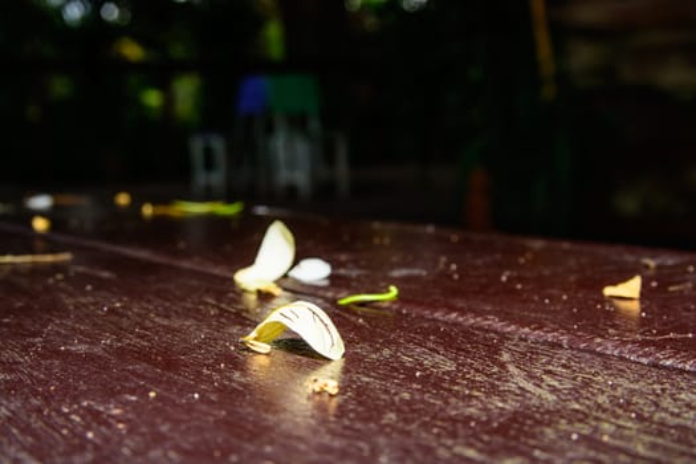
**Need to know the nearer one: the green object at (208, 207) or the small white petal fragment at (301, 326).**
The small white petal fragment.

**Taking depth into account, what's the distance between the small white petal fragment at (301, 326) and the green object at (208, 207) in inches? Roughly is fine.**
16 inches.

